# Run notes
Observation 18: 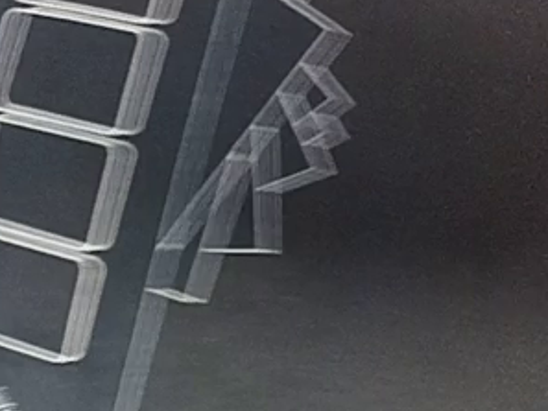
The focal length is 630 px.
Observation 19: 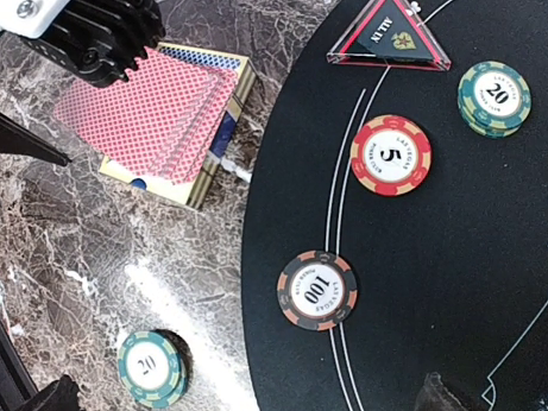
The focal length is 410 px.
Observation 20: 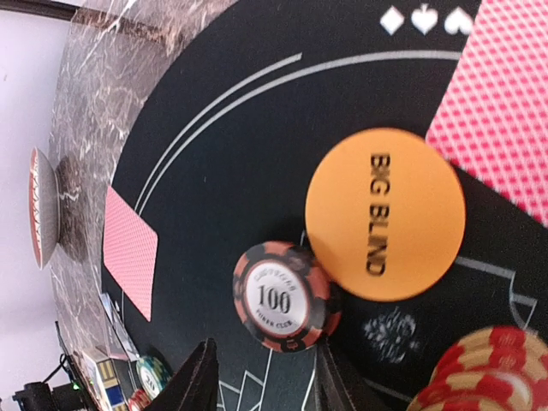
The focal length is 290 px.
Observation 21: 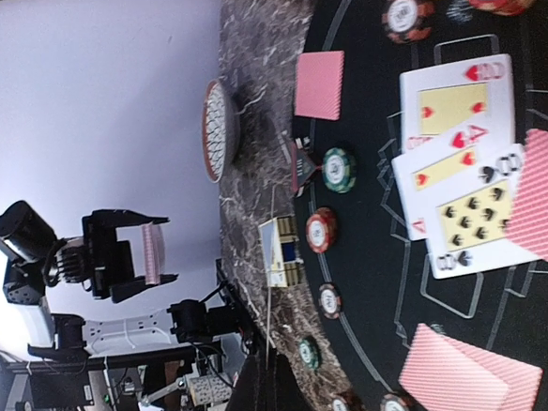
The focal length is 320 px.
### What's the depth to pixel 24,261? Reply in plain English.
0.320 m, roughly.

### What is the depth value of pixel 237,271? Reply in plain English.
Estimated at 0.669 m.

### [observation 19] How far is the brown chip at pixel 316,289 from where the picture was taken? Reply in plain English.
It's 0.198 m away.

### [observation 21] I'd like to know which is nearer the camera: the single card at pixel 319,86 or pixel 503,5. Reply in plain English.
Pixel 503,5 is the nearer one.

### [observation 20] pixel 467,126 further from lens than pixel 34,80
no

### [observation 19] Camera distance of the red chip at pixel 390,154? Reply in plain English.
Approximately 0.193 m.

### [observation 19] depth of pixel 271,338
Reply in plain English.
Around 0.201 m.

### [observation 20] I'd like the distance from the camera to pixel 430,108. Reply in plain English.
0.070 m or so.

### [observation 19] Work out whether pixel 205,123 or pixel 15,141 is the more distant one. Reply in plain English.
Pixel 205,123 is further away.

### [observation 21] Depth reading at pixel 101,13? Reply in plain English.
Maybe 0.580 m.

